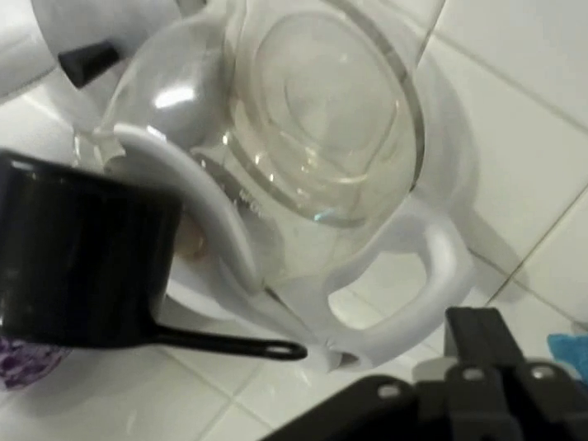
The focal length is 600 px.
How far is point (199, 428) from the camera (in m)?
0.410
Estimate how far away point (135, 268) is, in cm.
22.1
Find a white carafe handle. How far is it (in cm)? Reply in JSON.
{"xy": [442, 275], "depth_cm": 32.4}
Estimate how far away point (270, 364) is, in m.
0.450
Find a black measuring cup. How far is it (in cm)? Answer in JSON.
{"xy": [68, 258], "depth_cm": 20.9}
